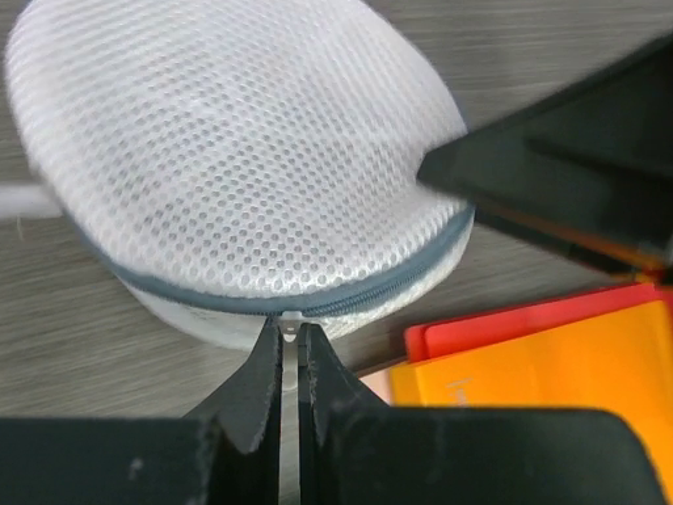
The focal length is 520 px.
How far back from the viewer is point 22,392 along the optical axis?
0.240 m

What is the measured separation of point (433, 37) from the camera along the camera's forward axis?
367 millimetres

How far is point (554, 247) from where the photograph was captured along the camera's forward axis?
0.240 metres

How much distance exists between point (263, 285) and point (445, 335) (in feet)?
0.628

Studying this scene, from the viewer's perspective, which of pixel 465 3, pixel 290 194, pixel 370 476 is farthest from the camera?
pixel 465 3

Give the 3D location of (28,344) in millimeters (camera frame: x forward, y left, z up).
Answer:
(244, 153, -45)

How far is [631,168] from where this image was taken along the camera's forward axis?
15.5 centimetres

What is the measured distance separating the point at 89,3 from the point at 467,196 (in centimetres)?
13.9

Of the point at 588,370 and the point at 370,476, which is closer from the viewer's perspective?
the point at 370,476

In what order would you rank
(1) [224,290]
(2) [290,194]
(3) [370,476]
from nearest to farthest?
(3) [370,476] < (1) [224,290] < (2) [290,194]

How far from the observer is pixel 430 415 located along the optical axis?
35 millimetres

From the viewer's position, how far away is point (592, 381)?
344mm

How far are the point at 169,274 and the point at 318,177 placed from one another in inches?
2.34

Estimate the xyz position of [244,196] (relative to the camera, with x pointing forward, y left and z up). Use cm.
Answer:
(15.7, 2.8, 1.7)

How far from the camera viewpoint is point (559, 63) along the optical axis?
0.411m

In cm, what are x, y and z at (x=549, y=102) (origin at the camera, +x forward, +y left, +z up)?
(16.8, -6.7, 4.7)

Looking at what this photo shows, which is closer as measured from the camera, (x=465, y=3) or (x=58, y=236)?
(x=58, y=236)

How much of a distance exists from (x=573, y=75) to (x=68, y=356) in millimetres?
407

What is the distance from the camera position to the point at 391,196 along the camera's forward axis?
6.88 inches

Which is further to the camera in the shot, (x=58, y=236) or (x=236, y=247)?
(x=58, y=236)

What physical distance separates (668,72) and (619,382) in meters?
0.262

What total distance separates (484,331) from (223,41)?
0.228 meters

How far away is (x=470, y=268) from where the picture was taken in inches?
13.90
